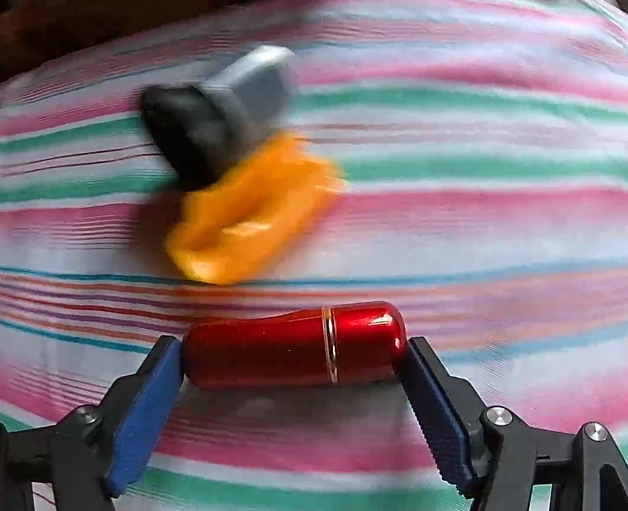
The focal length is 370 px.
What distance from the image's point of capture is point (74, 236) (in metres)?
0.153

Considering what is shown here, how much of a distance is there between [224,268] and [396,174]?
0.080 m

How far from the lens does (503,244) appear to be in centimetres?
13.2

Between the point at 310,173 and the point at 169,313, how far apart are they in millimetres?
77

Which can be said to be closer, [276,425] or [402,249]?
[276,425]

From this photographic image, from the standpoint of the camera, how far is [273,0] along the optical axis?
0.219 meters

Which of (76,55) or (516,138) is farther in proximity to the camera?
(76,55)

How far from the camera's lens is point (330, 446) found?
0.110 m

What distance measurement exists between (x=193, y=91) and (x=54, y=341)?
123mm

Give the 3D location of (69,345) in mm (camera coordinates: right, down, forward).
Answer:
(-105, 40, 130)

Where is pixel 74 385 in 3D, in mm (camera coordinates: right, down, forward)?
(-99, 56, 122)

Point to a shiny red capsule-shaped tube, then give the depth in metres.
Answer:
(294, 345), 0.106 metres

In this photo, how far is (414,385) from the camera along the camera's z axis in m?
0.101

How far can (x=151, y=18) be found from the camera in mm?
223

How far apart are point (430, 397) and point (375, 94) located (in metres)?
0.143

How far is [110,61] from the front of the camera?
21.8 centimetres

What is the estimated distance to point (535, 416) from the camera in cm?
10.4

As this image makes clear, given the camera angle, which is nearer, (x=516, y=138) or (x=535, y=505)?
(x=535, y=505)
